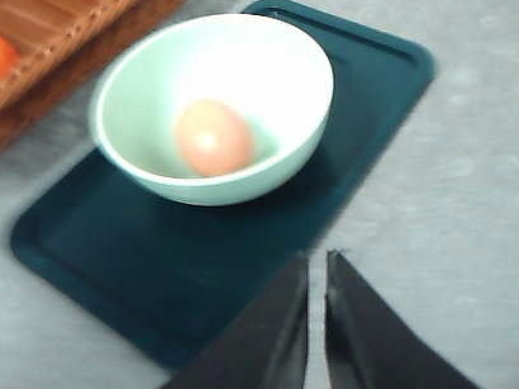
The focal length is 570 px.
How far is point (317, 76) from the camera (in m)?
0.33
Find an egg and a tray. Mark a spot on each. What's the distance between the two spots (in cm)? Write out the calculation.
Egg: at (213, 136), depth ≈ 33.5 cm
Tray: at (166, 269), depth ≈ 31.7 cm
Difference in the image plane ≈ 7.7 cm
Depth difference = 33.5 - 31.7 = 1.8 cm
Total distance = √(difference in the image plane² + depth difference²) = √(7.7² + 1.8²) = 7.9 cm
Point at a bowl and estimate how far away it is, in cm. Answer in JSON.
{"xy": [256, 65], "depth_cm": 36.8}
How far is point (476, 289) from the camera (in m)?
0.30
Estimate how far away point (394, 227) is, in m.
0.33
